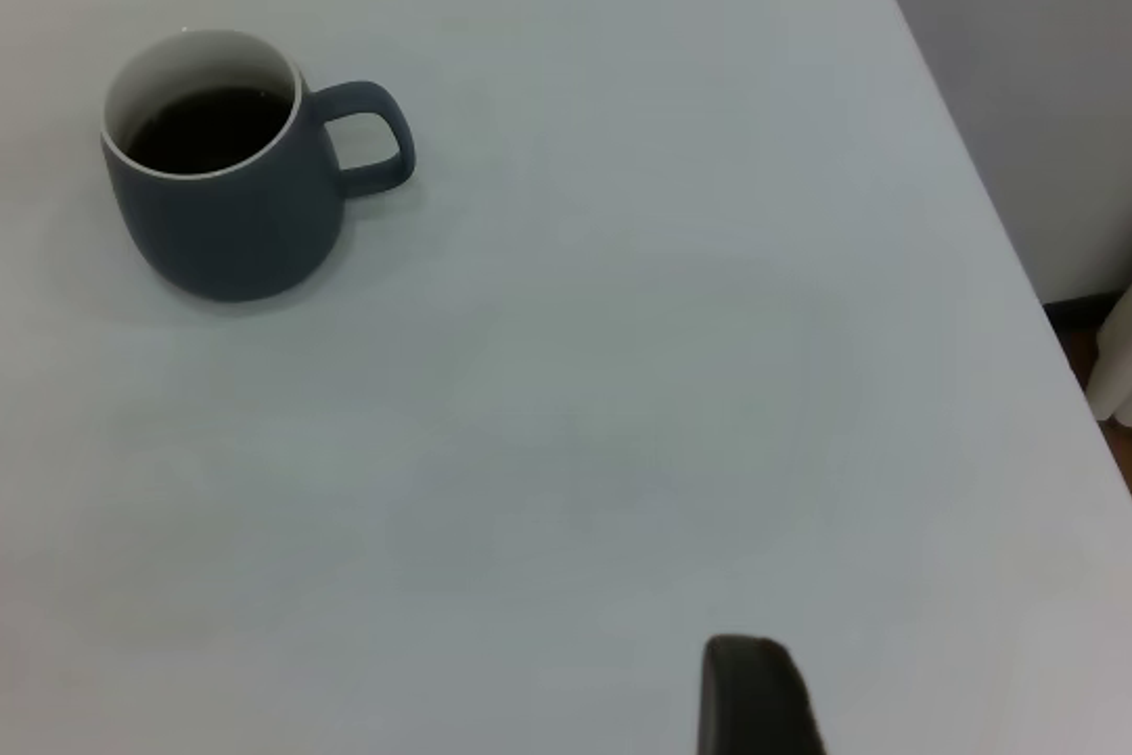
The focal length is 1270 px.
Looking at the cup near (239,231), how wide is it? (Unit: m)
0.111
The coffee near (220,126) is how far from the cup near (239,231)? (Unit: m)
0.069
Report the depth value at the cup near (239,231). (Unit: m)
0.519
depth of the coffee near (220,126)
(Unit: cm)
56.3
